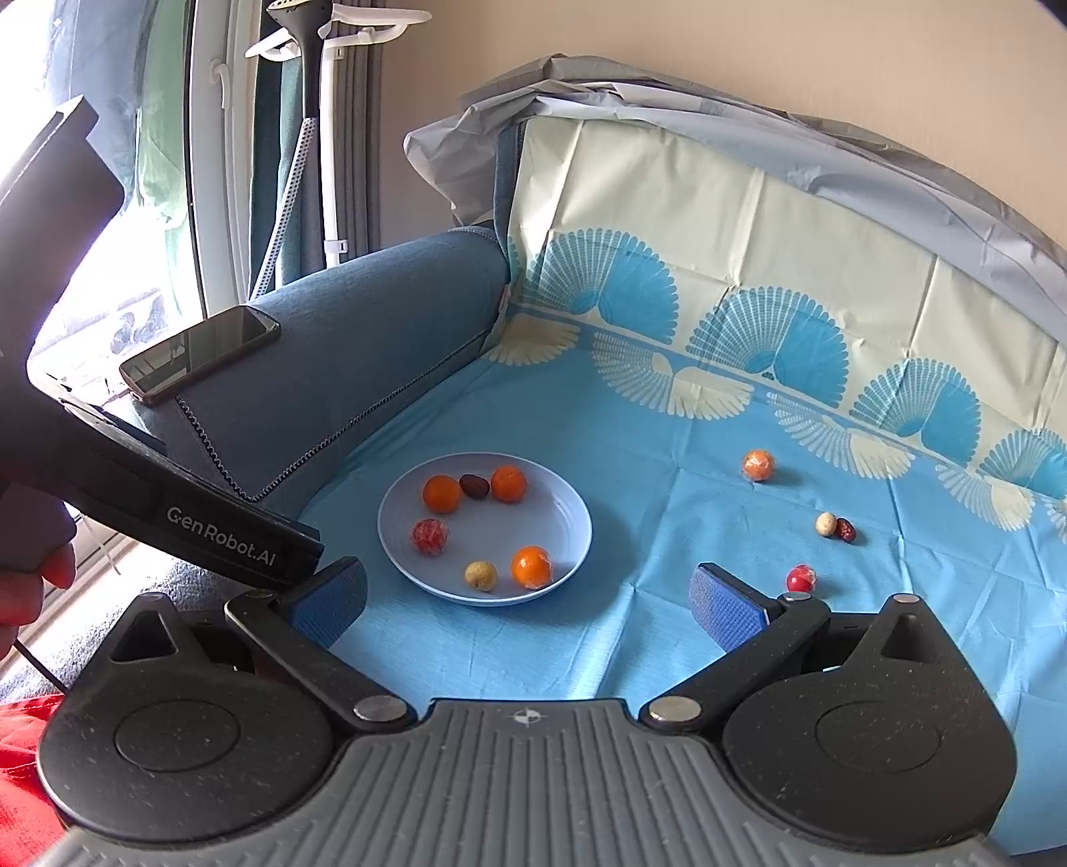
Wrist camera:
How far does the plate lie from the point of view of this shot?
477mm.
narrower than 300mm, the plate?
Yes.
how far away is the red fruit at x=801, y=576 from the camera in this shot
429mm.
